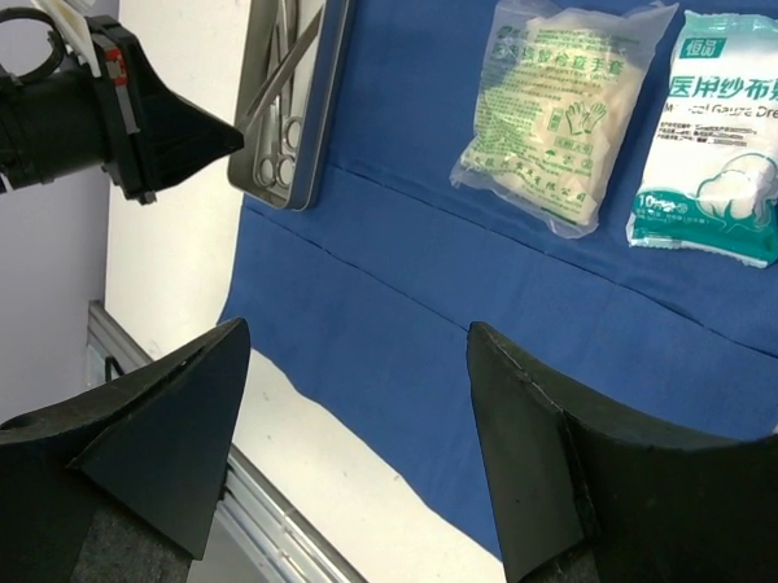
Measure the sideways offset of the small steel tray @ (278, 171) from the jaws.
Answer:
left 0.079 meters
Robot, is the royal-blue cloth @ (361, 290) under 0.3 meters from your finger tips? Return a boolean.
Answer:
true
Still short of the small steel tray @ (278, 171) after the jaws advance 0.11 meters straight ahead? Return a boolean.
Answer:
true
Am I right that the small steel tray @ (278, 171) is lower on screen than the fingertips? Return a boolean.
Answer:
false
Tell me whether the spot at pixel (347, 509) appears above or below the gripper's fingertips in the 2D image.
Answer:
below
